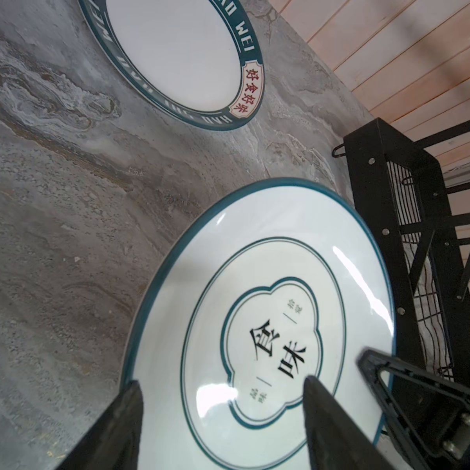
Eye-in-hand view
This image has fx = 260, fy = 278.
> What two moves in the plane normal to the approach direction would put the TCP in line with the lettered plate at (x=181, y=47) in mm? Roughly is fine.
39 left, 134 up
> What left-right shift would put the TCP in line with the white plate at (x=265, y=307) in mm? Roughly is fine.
28 right
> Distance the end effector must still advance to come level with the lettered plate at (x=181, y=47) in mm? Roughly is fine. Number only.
268
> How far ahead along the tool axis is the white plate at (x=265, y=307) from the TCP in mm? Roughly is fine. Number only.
67
